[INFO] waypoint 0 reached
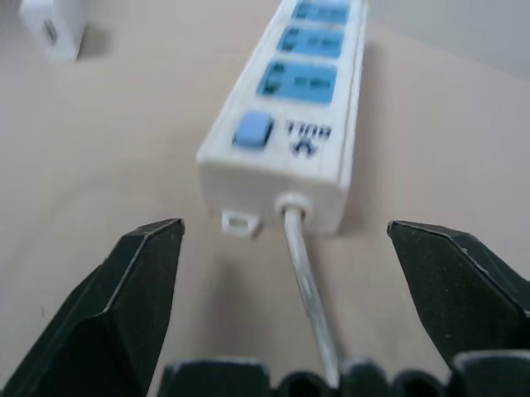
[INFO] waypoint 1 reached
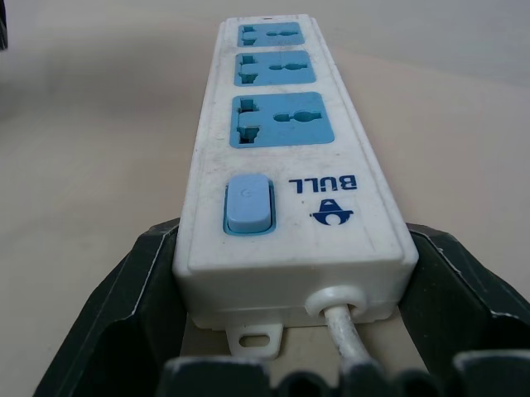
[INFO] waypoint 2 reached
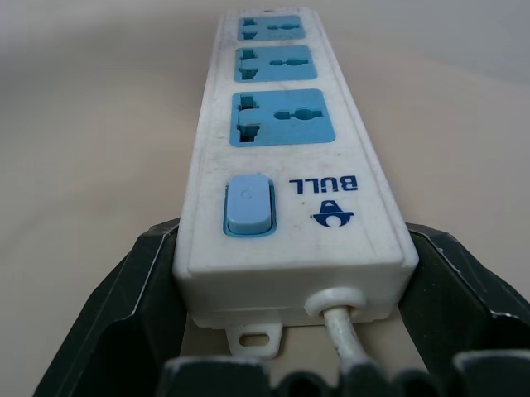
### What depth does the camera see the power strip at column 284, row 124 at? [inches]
Approx. 4.1 inches.

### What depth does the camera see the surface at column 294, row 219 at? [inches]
Approx. 3.1 inches.

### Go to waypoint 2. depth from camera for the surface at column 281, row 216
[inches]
Approx. 3.1 inches.

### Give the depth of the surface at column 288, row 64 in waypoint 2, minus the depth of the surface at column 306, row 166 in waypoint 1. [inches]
1.7 inches.

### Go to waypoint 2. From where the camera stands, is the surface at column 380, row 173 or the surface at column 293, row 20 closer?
The surface at column 380, row 173.

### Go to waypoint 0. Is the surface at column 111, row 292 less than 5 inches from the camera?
Yes.

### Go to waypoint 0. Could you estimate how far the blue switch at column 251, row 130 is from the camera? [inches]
Approx. 4.9 inches.

